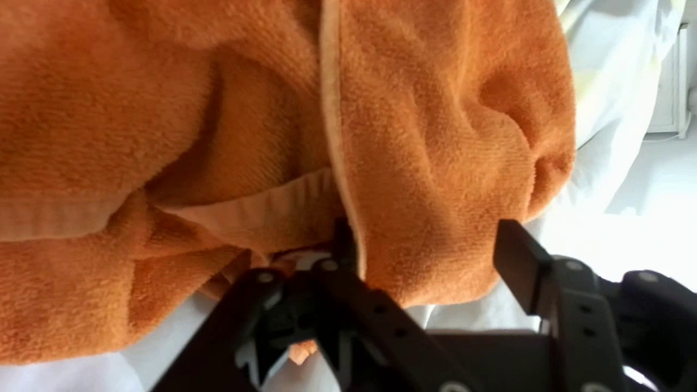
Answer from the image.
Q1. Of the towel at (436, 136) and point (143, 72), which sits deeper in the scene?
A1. the towel at (436, 136)

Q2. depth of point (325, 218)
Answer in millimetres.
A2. around 158 mm

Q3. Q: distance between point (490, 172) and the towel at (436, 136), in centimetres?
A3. around 3.6 cm

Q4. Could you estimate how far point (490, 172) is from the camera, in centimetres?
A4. around 18.3 cm

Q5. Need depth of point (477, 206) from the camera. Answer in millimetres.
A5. around 178 mm

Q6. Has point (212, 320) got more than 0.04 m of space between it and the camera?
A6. yes

